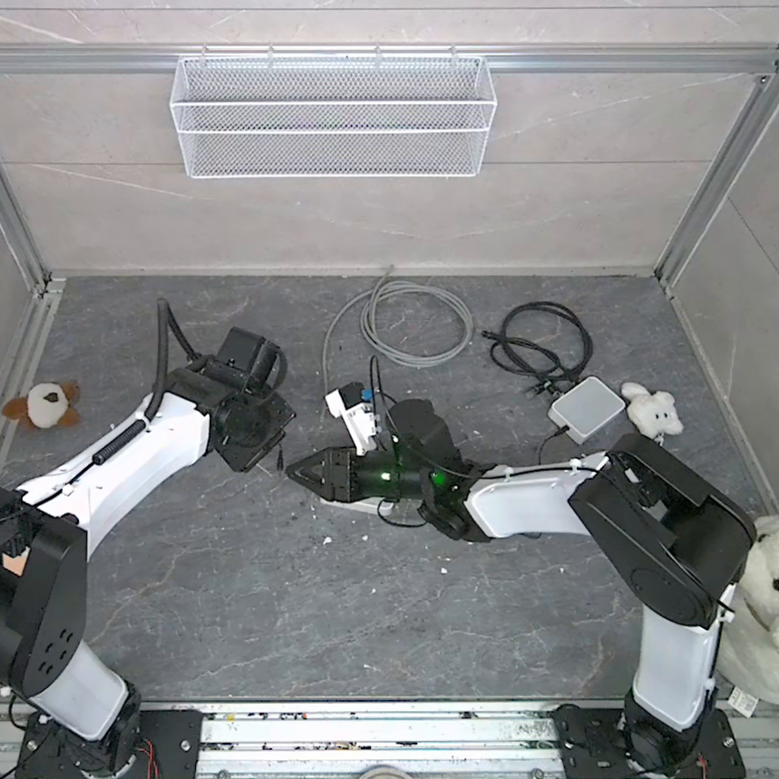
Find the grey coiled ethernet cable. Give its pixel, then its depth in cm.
(410, 324), 116.1 cm
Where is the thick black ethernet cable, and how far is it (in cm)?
(544, 340), 113.1 cm
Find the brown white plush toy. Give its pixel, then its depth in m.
(46, 405), 1.013 m
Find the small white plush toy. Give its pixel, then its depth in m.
(654, 413), 1.003 m
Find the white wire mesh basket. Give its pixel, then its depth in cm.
(224, 101), 94.2 cm
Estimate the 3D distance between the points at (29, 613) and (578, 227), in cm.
107.6
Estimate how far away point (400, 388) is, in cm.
107.2
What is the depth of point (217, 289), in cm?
122.0
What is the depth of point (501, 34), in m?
0.929
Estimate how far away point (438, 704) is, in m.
0.784
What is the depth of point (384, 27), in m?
0.920
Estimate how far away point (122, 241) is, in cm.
121.6
